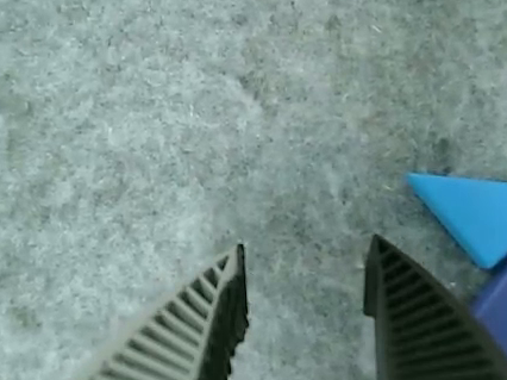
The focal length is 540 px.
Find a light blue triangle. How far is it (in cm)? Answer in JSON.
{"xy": [489, 216], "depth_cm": 15.0}
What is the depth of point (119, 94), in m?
0.161
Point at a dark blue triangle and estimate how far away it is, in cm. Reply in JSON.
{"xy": [502, 306], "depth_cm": 14.5}
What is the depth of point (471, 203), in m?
0.150
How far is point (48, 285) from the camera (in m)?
0.150
